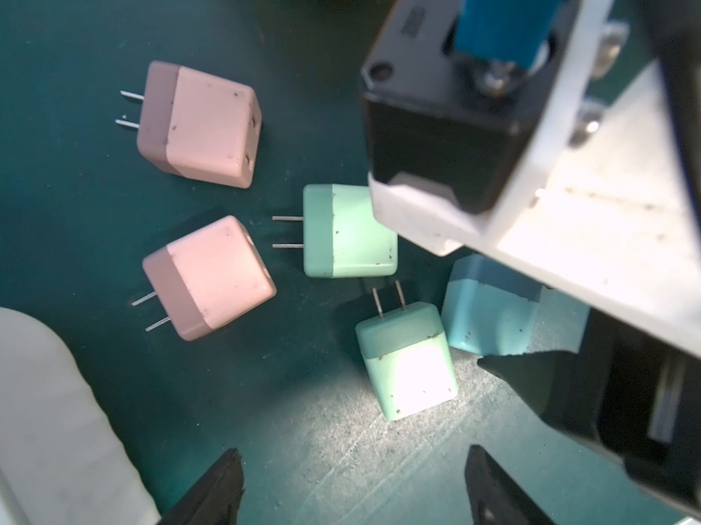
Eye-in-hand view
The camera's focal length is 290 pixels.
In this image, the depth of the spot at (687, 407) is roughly 7.3 cm.
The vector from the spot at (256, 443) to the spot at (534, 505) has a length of 13.6 cm.
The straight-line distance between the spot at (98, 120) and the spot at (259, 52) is 8.8 cm.
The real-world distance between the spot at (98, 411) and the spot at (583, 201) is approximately 20.4 cm.
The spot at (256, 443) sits 15.5 cm from the camera.
